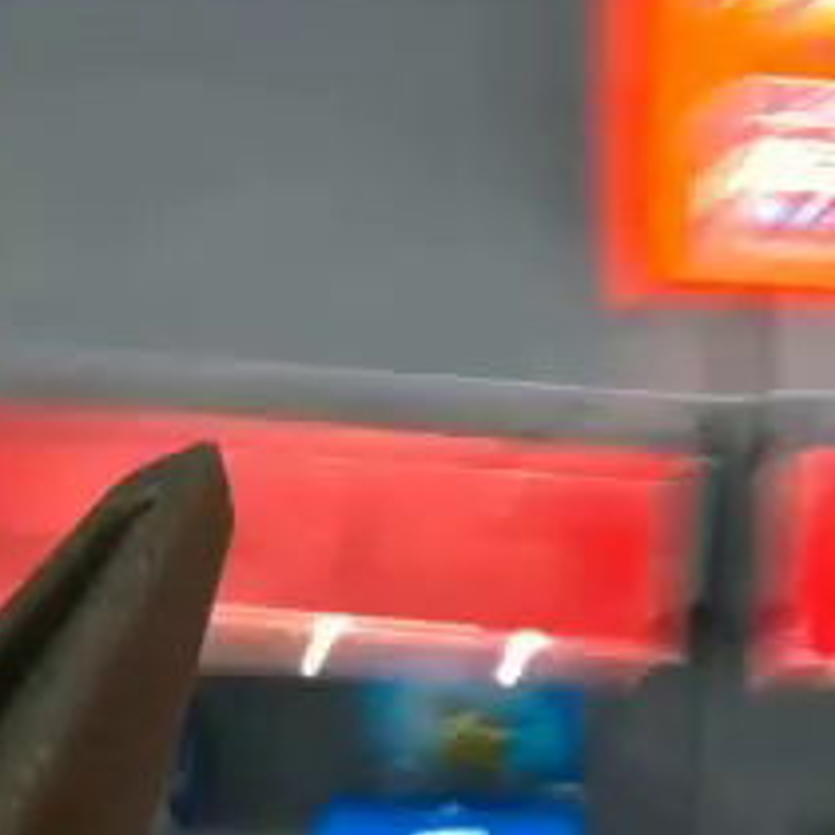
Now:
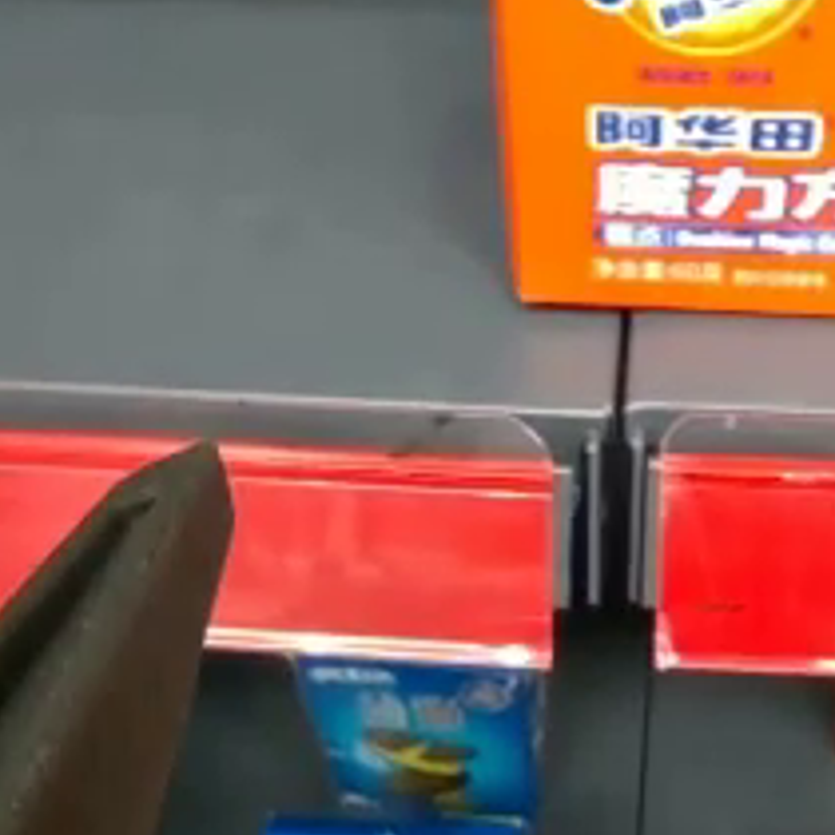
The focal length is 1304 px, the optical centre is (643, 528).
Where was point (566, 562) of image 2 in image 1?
[707, 553]
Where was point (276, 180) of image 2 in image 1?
[386, 144]
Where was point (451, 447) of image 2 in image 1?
[588, 432]
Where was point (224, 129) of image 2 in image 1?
[328, 88]
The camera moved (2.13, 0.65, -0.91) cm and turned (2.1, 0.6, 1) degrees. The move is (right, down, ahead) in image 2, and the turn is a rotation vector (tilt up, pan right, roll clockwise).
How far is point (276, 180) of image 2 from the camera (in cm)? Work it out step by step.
Match in image 1: (386, 144)
Lens distortion: small
With the camera's turn undone = (386, 144) rotated by (-2.1, -0.6, -1) degrees = (368, 199)
Parallax in x = 368 - 276 = 92 px
Pixels from centre = 368 - 643 = -275 px
Depth = (focal length * move right - pixels from centre * move ahead) / parallax = (1304 * 2.13 - (-275) * (-0.91)) / 92 = (2777.52 - 250.25) / 92 = 2527.27 / 92 = 27.5 cm
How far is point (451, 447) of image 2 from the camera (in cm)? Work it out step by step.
Match in image 1: (588, 432)
Lens distortion: small
With the camera's turn undone = (588, 432) rotated by (-2.1, -0.6, -1) degrees = (573, 481)
Parallax in x = 573 - 451 = 122 px
Pixels from centre = 573 - 643 = -70 px
Depth = (focal length * move right - pixels from centre * move ahead) / parallax = (1304 * 2.13 - (-70) * (-0.91)) / 122 = (2777.52 - 63.7) / 122 = 2713.82 / 122 = 22.2 cm
